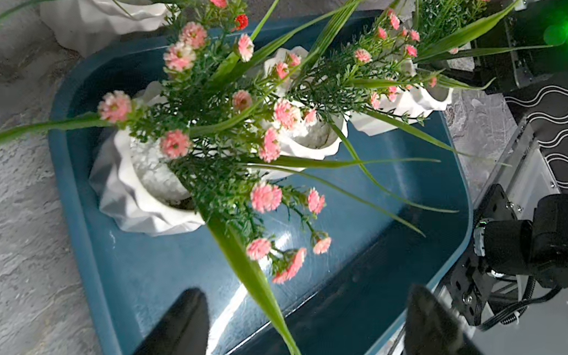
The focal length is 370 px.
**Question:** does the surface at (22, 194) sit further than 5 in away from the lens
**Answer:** Yes

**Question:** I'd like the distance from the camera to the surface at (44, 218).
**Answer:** Approx. 25.4 cm

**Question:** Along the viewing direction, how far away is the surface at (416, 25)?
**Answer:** Approx. 25.3 cm

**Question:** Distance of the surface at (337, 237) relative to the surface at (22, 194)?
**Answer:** Approx. 26.0 cm

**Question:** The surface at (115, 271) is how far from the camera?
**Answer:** Approx. 27.2 cm

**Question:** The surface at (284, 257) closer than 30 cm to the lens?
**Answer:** Yes

